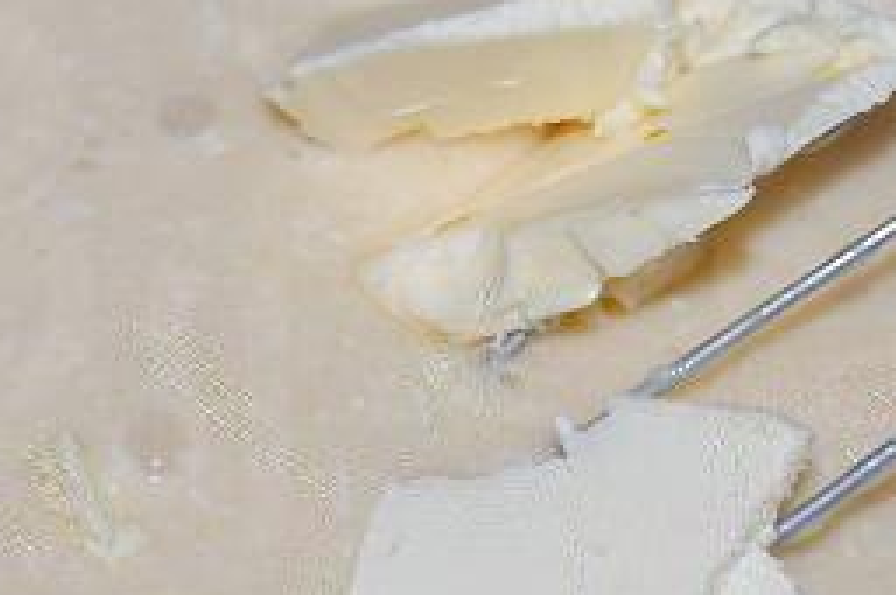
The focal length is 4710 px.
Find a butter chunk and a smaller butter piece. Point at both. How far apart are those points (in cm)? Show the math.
Butter chunk: at (652, 162), depth ~ 47.0 cm
Smaller butter piece: at (488, 61), depth ~ 47.3 cm
Difference in the image plane ~ 2.0 cm
Depth difference = 47.3 - 47.0 = 0.3 cm
Distance = sqrt(difference in the image plane**2 + depth difference**2) = sqrt(2.0**2 + 0.3**2) = 2.0 cm
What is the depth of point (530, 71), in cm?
47.5
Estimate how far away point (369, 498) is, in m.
0.46
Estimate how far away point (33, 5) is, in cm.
50.3
